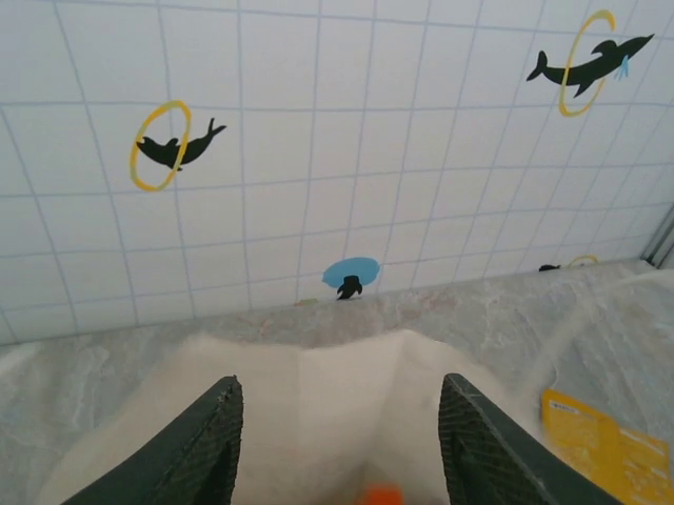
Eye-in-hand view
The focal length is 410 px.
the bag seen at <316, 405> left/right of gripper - left
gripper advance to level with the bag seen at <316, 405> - 3.7 in
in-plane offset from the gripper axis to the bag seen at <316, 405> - 0.5 in left, 4.2 in down
